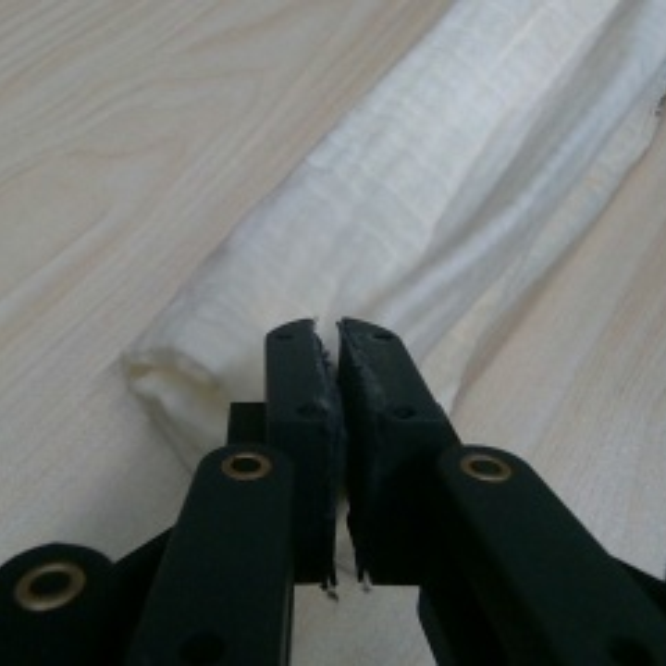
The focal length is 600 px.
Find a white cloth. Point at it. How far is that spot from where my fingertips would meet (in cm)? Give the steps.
Where the fingertips would meet: at (326, 373), depth: about 11.4 cm
White cloth: at (439, 201), depth: about 15.0 cm
Forward = object depth - fingertip depth = 15.0 - 11.4 = 3.6 cm
Right of the fingertips: about 3.2 cm
Down from the fingertips: about -4.1 cm
Total distance = sqrt(forward^2 + right^2 + down^2) = sqrt(3.6^2 + 3.2^2 + (-4.1)^2) = 6.3 cm
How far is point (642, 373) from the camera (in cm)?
15.4
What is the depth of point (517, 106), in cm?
17.2
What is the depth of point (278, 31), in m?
0.203
